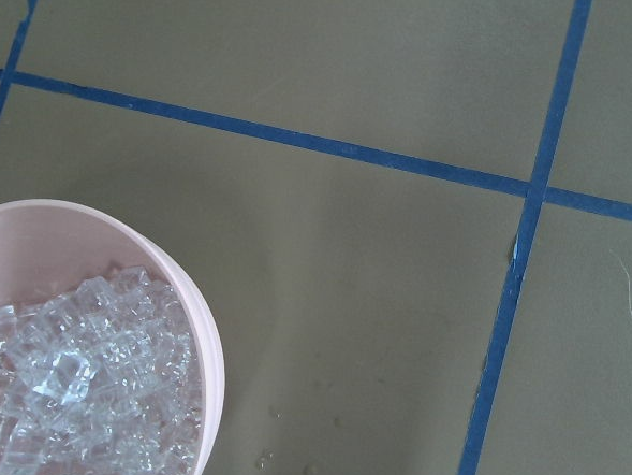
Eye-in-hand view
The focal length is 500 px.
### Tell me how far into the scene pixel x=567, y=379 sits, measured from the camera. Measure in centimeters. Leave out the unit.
29.4

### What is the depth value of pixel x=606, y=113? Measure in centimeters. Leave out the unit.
30.3

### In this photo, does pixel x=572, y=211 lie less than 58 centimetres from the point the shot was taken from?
Yes

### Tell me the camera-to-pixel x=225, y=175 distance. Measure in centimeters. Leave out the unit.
34.9

